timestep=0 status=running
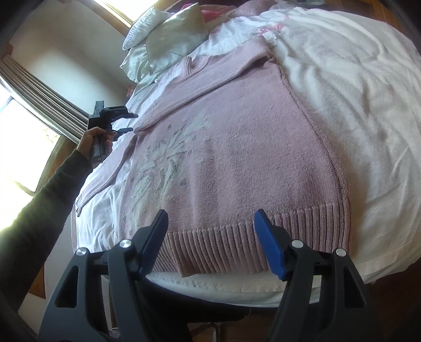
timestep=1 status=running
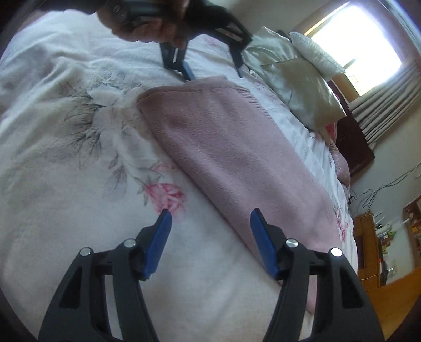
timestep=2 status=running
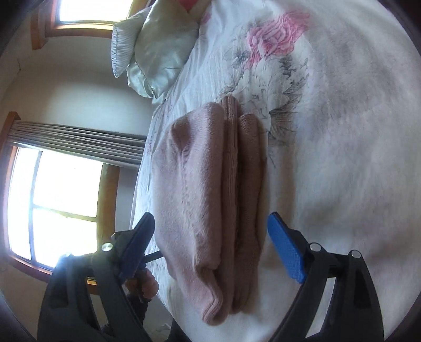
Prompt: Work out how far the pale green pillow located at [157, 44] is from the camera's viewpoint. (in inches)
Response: 21.6

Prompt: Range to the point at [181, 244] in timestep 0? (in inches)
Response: 8.6

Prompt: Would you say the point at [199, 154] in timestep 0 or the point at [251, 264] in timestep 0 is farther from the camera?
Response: point at [199, 154] in timestep 0

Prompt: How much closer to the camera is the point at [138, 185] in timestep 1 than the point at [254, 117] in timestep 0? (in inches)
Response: 3.9

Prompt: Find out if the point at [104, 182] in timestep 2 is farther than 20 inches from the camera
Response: Yep.

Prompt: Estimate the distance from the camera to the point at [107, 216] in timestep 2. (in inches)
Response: 53.4

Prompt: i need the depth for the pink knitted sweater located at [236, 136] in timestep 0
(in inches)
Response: 9.0

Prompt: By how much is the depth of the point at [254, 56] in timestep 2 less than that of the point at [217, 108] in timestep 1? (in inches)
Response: 2.9

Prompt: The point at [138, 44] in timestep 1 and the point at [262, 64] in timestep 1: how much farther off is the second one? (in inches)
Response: 18.2

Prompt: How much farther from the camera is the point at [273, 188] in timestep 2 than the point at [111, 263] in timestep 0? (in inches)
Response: 3.0

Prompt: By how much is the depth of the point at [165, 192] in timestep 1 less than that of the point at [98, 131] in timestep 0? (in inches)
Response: 7.8

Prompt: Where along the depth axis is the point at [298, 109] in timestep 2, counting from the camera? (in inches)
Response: 4.6

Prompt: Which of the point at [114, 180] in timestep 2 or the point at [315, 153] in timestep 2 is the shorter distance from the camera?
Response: point at [315, 153] in timestep 2

